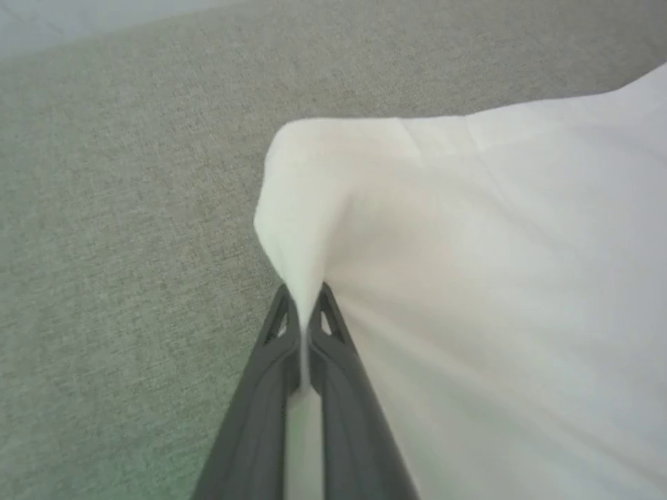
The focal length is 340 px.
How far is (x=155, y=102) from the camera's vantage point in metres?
0.162

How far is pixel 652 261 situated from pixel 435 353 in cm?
10.2

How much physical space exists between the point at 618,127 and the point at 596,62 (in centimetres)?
5.5

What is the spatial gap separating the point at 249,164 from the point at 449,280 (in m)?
0.096

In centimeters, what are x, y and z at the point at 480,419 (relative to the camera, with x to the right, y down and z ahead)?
(4.7, 5.5, 11.3)

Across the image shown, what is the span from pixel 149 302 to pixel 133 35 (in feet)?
0.513

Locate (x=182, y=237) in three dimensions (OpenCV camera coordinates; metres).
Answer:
(-0.061, -0.005, 0.136)

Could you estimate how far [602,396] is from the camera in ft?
0.386

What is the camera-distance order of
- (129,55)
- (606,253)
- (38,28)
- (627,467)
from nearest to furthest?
(627,467), (606,253), (129,55), (38,28)

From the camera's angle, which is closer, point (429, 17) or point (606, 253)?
point (606, 253)

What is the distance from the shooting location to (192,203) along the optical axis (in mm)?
142

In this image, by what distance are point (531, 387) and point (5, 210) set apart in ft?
0.703

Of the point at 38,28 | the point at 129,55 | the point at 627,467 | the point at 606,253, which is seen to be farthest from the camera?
the point at 38,28

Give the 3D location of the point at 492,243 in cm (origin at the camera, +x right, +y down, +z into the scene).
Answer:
(6.1, -0.3, 13.5)

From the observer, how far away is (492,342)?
121 mm

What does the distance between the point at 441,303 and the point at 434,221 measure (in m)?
0.032

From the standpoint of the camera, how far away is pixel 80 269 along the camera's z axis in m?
0.129

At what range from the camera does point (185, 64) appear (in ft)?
0.574

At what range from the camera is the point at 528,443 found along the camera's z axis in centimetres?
11.2

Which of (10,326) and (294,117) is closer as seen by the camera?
(10,326)

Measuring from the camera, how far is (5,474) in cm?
10.0

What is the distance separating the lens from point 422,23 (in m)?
0.199

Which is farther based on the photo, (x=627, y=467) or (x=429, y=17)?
(x=429, y=17)
